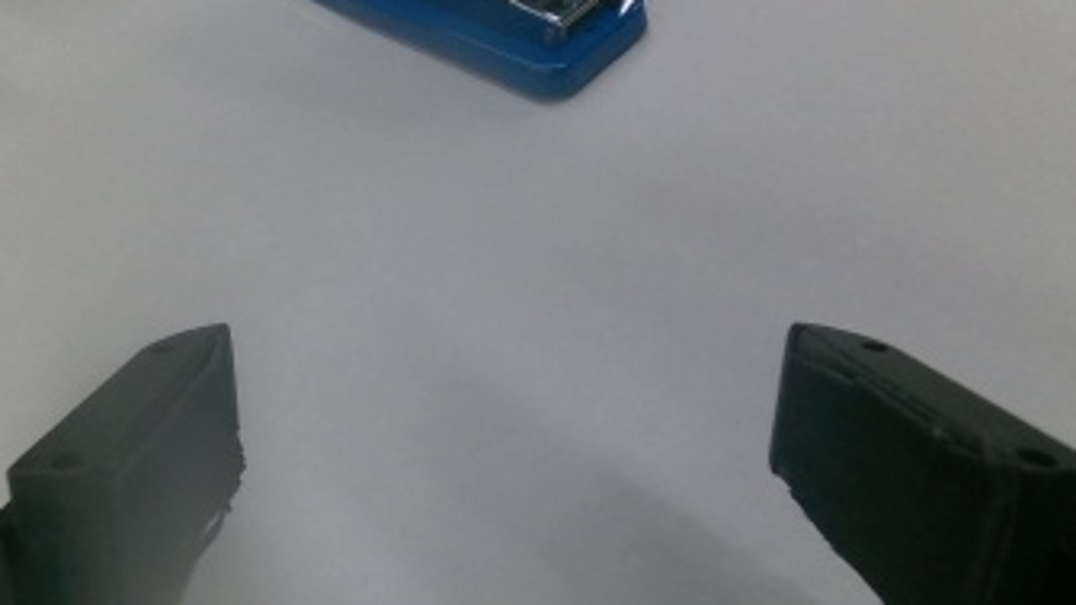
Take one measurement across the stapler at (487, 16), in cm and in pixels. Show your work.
Physical size ≈ 9.7 cm
Edge pixels: (353, 16), (645, 16)
Size in pixels = 645 - 353 = 292 px
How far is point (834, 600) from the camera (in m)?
0.122
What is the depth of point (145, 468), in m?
0.069
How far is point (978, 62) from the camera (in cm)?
18.9
